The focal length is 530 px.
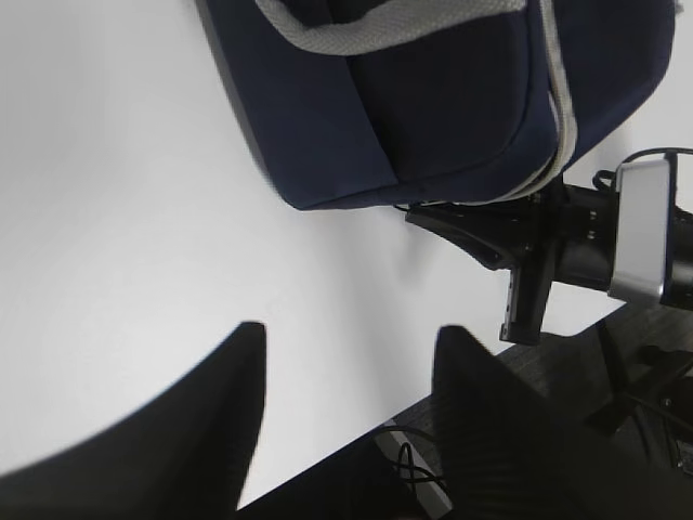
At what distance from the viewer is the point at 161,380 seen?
0.335 m

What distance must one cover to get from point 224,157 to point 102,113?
0.075 metres

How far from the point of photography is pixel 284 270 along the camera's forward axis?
0.371 meters

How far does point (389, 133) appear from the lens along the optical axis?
0.236m

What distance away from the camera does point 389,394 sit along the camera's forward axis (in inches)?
16.34

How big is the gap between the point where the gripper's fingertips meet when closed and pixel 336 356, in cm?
27.7

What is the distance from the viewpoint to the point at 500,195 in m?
0.230

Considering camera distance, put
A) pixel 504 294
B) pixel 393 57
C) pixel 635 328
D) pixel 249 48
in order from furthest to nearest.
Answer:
1. pixel 635 328
2. pixel 504 294
3. pixel 249 48
4. pixel 393 57

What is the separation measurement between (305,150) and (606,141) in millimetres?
364

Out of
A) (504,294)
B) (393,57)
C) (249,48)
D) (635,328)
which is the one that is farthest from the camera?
(635,328)

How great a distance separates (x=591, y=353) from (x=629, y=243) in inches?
55.98

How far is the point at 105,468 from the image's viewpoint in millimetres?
62

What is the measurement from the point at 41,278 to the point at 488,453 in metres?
0.293

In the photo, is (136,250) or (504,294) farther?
(504,294)

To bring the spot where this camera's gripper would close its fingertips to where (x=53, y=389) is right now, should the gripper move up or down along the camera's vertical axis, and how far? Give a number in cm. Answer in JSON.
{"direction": "down", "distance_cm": 5.3}

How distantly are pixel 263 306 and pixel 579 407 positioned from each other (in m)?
1.440

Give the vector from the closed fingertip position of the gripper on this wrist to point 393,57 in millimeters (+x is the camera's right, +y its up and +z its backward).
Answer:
(16, 104, -90)

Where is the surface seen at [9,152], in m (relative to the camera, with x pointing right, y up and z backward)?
(-0.184, 0.049, -0.294)

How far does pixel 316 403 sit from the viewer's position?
38.6 cm

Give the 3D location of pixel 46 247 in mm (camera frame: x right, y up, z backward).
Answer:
(-169, -3, -303)

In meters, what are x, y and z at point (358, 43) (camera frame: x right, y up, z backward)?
(0.005, 0.076, -0.206)

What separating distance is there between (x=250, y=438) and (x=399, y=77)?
0.512 feet

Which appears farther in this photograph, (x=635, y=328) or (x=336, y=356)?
(x=635, y=328)

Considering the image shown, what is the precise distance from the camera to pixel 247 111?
1.076 feet

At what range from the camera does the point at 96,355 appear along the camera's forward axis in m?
0.317

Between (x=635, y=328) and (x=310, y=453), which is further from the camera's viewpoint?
(x=635, y=328)

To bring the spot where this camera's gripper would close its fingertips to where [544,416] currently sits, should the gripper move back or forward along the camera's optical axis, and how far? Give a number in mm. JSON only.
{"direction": "back", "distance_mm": 40}
